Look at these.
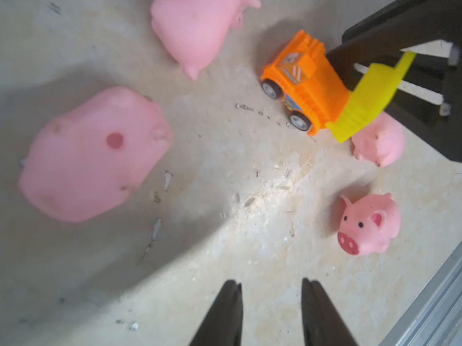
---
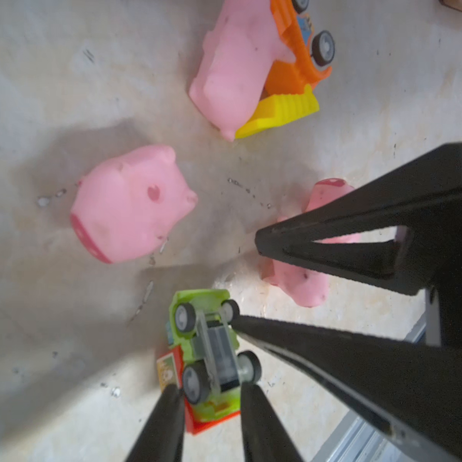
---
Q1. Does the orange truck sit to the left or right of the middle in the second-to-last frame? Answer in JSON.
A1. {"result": "right"}

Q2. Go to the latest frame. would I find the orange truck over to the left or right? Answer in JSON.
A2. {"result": "right"}

